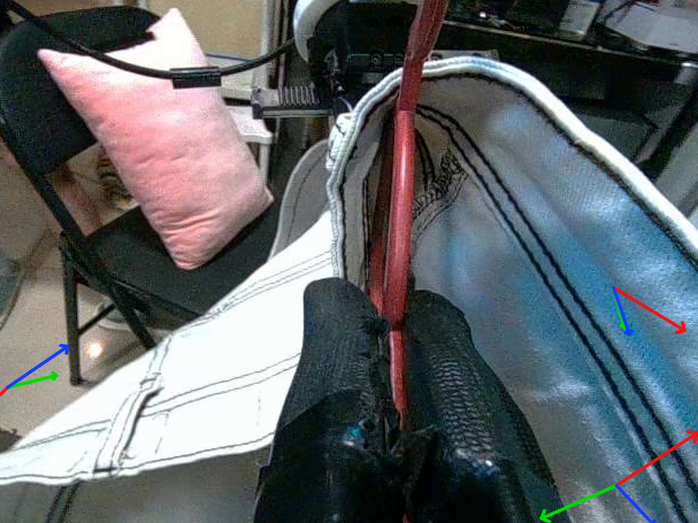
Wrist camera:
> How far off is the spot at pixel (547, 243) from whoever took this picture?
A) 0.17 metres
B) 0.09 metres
B) 0.09 metres
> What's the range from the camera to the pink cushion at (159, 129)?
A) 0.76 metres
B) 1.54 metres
A) 0.76 metres
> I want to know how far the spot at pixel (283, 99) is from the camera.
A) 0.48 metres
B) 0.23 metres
B) 0.23 metres
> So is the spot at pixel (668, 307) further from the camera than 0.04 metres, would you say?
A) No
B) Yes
B) Yes
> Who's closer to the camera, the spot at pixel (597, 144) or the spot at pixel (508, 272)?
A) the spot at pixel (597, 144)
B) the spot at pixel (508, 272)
A) the spot at pixel (597, 144)
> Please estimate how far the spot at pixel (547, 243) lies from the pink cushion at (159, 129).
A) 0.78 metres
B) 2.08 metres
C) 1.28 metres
A) 0.78 metres
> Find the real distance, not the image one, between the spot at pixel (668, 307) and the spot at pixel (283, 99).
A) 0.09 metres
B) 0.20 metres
B) 0.20 metres
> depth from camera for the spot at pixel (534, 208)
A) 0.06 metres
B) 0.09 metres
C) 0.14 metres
B) 0.09 metres
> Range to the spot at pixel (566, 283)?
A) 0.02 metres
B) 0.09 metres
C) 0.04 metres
B) 0.09 metres
